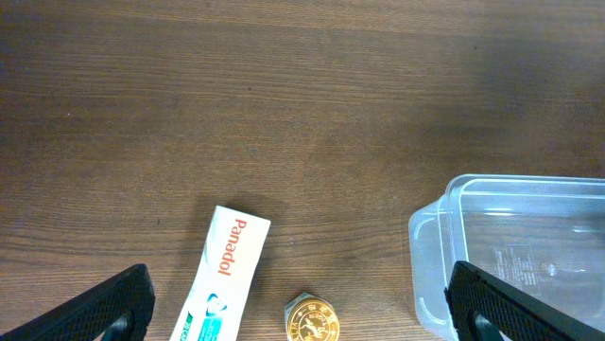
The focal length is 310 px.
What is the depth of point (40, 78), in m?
0.322
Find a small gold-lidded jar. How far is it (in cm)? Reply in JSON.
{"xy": [312, 318], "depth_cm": 22.9}
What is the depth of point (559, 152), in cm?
36.0
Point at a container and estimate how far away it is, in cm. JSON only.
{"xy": [517, 224], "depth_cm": 32.4}
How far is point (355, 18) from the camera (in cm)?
39.3
